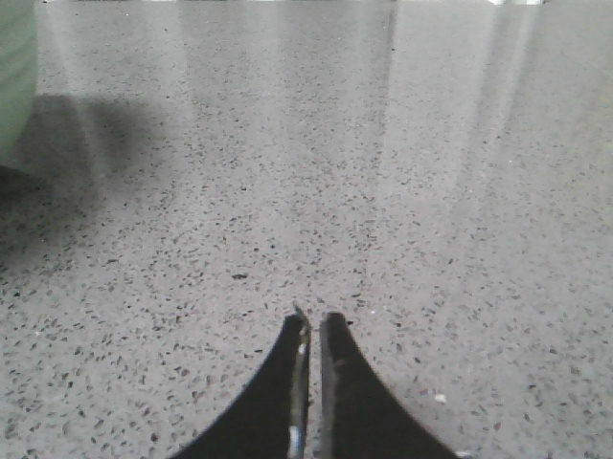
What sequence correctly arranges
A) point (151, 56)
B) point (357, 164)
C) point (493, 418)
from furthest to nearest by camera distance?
point (151, 56)
point (357, 164)
point (493, 418)

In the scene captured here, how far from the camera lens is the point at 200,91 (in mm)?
346

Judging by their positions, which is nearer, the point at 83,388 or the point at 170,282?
the point at 83,388

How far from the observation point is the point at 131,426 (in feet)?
0.453

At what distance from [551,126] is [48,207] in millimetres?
298

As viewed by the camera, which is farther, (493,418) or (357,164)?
(357,164)

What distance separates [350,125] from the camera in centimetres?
30.4

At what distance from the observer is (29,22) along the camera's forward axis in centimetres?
20.1

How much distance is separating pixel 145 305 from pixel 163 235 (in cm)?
4.2

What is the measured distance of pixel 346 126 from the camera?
0.303 meters

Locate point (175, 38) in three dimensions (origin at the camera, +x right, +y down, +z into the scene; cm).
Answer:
(-12.8, -17.2, 44.9)

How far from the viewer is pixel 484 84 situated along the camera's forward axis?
0.365 meters

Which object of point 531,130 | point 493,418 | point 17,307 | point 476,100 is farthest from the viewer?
point 476,100

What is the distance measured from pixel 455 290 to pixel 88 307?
0.458 feet

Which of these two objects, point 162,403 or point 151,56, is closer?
point 162,403

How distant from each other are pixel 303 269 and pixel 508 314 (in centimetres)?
8.0

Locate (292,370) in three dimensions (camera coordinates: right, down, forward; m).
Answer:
(-0.003, 0.028, 0.086)

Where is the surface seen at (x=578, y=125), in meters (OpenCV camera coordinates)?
(0.174, -0.061, 0.307)

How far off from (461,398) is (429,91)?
260 mm

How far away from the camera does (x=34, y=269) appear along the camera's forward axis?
0.629 ft

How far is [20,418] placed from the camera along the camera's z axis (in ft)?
0.456

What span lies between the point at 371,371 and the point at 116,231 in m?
0.161

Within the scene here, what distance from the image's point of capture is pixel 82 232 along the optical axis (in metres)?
0.210
